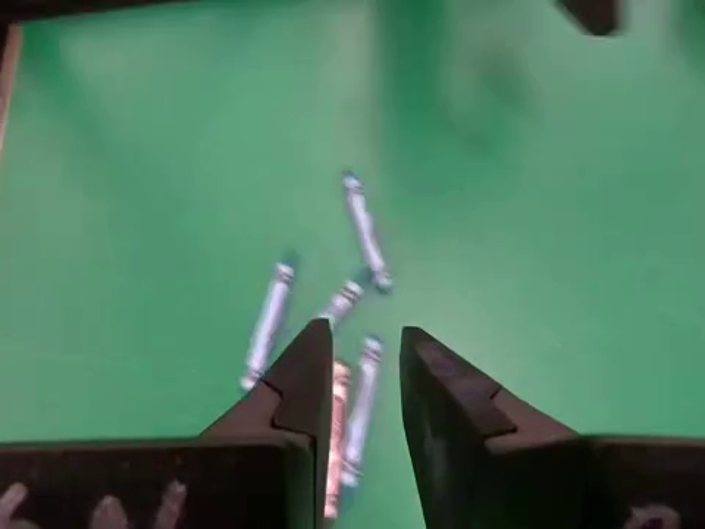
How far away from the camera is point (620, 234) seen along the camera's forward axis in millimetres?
323

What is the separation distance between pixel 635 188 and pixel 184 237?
1.011 ft

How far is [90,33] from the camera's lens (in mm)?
382

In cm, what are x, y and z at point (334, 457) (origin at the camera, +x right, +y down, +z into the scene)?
(-1.0, 10.1, 24.8)

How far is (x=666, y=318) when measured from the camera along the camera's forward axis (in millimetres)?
297

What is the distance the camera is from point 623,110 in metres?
0.371

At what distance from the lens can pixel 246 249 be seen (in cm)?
30.3

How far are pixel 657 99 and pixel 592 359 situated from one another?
0.224 meters

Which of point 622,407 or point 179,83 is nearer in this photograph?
point 622,407

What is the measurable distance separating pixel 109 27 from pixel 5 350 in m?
0.278

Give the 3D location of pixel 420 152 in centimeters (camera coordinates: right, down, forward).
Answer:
(4.8, -8.0, 34.3)

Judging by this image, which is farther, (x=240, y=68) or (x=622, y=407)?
(x=240, y=68)

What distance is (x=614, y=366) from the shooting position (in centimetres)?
28.2

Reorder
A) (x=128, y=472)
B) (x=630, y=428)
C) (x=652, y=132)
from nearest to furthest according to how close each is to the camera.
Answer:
(x=128, y=472), (x=630, y=428), (x=652, y=132)

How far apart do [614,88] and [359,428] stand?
323mm

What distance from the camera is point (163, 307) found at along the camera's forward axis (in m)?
0.285

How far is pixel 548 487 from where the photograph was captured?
0.172ft

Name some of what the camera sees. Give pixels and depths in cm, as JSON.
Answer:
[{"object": "crayons", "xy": [366, 235], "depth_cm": 30.1}]
